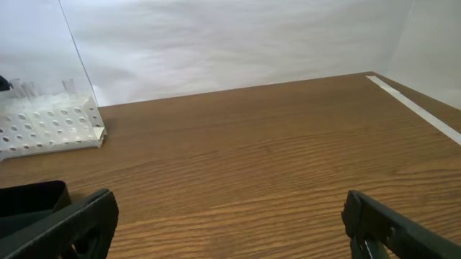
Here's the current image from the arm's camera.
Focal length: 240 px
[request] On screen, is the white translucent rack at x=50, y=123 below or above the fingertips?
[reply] Above.
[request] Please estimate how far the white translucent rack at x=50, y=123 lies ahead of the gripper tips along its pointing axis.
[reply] Approximately 26.2 centimetres.
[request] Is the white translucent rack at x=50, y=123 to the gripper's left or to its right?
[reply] Left.
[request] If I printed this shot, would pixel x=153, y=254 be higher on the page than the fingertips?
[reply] No.
